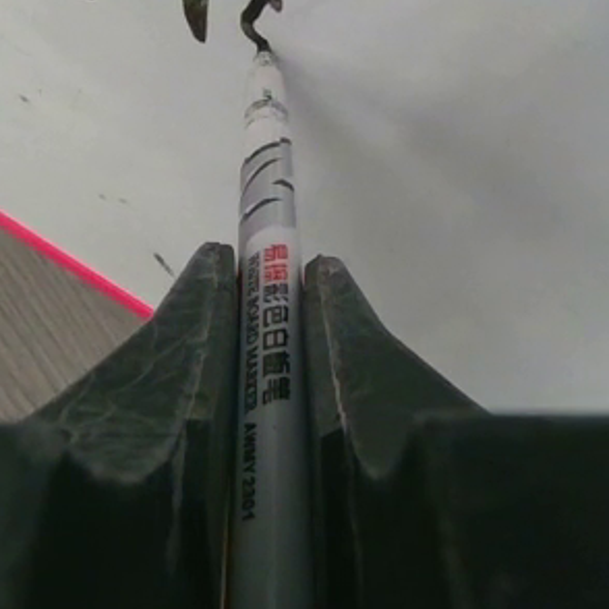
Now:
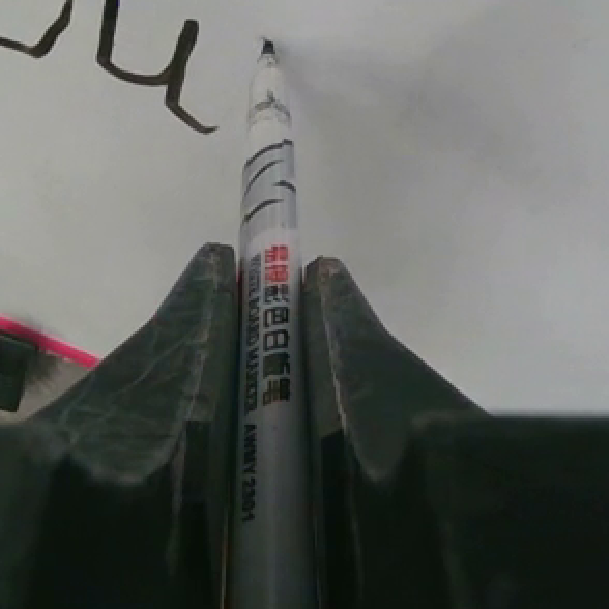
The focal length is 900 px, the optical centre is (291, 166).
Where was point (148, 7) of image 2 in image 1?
[479, 46]
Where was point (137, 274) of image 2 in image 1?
hidden
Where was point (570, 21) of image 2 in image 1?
out of view
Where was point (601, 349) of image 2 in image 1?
out of view
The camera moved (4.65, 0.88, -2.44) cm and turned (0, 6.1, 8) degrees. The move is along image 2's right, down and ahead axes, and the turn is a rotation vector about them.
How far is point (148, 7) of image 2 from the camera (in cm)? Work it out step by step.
In image 1: (479, 46)
Lens distortion: small
Without the rotation = (479, 46) rotated by (0, -6.1, -8) degrees = (363, 30)
Shift in x = 363 - 148 = 215 px
Pixels from centre = 363 - 291 = 72 px
Depth = (focal length × move right - pixels from centre × move ahead) / shift = (900 × 4.65 - 72 × (-2.44)) / 215 = (4185 - (-175.68)) / 215 = 4360.68 / 215 = 20.3 cm
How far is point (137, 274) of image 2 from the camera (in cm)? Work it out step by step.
In image 1: hidden, so can't triangulate
Depth by eye ≈ 25.9 cm
